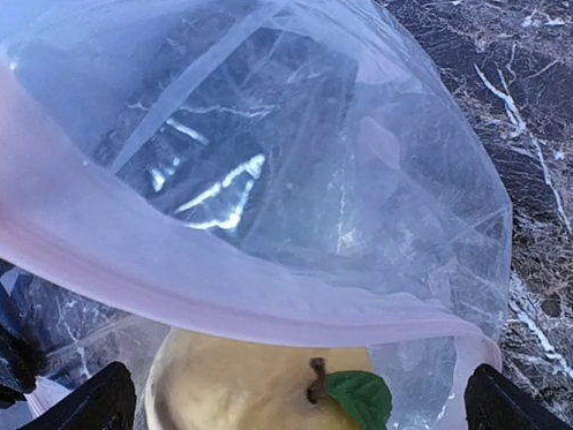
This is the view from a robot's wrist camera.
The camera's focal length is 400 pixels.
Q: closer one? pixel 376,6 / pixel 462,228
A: Pixel 462,228
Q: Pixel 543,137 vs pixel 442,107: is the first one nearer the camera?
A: Yes
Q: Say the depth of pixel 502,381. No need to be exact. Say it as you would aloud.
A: Three inches
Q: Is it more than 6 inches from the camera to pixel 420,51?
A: Yes
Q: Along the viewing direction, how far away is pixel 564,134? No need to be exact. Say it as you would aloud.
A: Ten inches
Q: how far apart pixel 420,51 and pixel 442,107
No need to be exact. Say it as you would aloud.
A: Three inches
